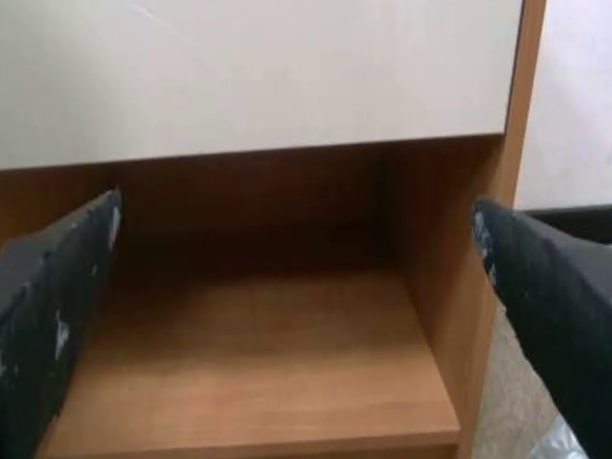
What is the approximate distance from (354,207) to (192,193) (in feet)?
0.748

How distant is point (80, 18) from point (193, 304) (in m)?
0.329

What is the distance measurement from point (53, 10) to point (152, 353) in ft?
0.992

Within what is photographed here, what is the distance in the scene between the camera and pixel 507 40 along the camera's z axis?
0.287m

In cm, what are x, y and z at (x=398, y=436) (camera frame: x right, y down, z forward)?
(7.9, 13.3, 40.4)

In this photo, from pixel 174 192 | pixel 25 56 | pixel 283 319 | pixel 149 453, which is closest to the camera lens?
pixel 25 56

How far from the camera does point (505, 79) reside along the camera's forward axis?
0.972 feet

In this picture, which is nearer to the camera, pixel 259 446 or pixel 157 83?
pixel 157 83

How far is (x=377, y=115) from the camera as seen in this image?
0.955 ft

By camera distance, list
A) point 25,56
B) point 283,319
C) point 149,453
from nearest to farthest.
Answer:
point 25,56
point 149,453
point 283,319

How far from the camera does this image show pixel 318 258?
0.593 metres

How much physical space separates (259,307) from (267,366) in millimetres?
78

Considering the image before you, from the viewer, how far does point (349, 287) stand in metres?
0.549

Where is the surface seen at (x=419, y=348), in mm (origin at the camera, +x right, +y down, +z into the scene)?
(113, 90, 474)

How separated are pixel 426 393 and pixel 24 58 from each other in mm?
382

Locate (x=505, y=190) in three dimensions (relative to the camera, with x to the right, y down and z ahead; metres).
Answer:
(0.136, -0.020, 0.324)

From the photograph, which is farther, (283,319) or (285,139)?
(283,319)

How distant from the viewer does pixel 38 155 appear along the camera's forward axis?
270 mm

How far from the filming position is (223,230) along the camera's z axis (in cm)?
64.5

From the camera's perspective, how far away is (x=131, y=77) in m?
0.256

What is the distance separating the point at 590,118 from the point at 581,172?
6.3 cm

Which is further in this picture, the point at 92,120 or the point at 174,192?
the point at 174,192

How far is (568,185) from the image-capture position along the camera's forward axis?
0.707 metres
